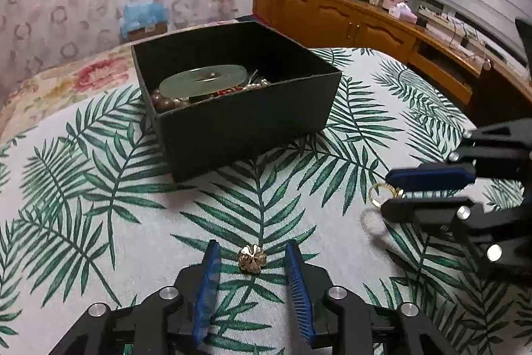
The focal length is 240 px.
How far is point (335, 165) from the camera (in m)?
0.173
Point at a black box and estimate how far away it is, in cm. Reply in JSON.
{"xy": [202, 137], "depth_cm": 13.4}
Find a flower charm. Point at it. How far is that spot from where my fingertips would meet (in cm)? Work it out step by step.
Where the fingertips would meet: at (253, 250), depth ≈ 13.1 cm
Flower charm: at (252, 257), depth ≈ 12.4 cm
Forward = object depth - fingertip depth = 12.4 - 13.1 = -0.7 cm
Right of the fingertips ≈ 0.0 cm
Down from the fingertips ≈ 0.2 cm
Straight-line distance = sqrt(forward^2 + right^2 + down^2) = sqrt((-0.7)^2 + 0.0^2 + 0.2^2) = 0.7 cm
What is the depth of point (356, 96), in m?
0.234
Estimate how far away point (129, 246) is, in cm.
12.7
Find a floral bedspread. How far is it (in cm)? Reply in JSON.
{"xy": [74, 214], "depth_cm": 13.4}
